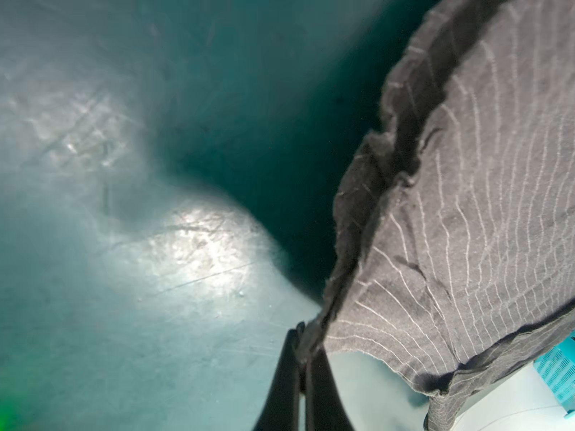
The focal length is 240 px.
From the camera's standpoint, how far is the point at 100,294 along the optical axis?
0.307 feet

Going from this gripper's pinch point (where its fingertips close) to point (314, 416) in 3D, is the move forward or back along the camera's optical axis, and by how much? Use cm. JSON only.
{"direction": "back", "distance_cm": 3.4}

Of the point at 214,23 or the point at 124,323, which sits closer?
the point at 214,23

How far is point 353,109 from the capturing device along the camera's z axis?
0.087m

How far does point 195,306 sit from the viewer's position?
113 mm

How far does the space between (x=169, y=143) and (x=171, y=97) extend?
12mm

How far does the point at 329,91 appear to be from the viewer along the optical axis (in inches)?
3.17

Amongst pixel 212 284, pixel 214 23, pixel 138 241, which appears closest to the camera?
pixel 214 23

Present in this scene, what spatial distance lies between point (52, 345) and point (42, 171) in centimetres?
7.0

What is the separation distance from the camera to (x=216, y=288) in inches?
4.37

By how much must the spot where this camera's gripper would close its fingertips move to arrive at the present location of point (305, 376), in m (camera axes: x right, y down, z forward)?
(0.002, 0.000, -0.016)

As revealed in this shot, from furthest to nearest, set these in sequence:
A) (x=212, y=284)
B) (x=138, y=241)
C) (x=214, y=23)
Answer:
(x=212, y=284), (x=138, y=241), (x=214, y=23)

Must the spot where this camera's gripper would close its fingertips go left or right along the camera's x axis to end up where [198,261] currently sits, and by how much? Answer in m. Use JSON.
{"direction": "left", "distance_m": 0.040}

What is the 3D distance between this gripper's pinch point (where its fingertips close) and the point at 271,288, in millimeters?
34

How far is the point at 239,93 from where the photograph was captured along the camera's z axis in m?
0.073

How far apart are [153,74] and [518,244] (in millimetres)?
220

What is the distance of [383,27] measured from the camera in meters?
0.075

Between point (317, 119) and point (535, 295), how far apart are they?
295 mm

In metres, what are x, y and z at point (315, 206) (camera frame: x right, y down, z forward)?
(0.013, -0.004, 0.105)

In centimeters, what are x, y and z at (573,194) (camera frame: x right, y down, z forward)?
(18.3, -1.3, 14.3)

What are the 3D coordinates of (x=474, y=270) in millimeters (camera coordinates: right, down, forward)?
(125, 34, 154)

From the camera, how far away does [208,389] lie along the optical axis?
0.497ft

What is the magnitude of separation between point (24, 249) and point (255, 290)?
0.264 feet

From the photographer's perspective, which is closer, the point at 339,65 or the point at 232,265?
the point at 339,65

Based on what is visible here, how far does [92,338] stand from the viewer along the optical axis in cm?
10.3

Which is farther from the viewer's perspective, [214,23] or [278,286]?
[278,286]
